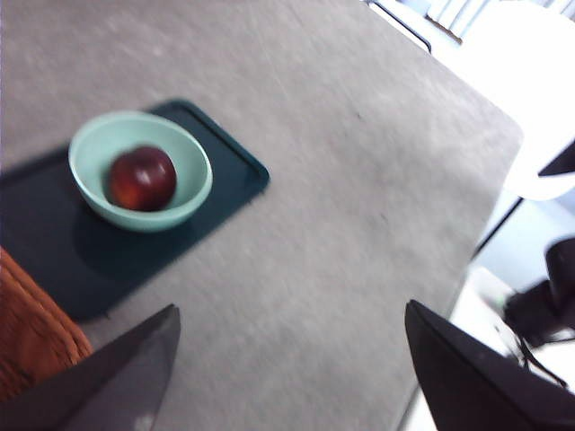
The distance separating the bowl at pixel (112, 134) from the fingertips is 35 cm.
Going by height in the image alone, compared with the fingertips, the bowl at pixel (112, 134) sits higher.
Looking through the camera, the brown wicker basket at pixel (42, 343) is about 28 cm away.
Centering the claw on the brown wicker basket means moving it 17 cm to the left and 11 cm down.
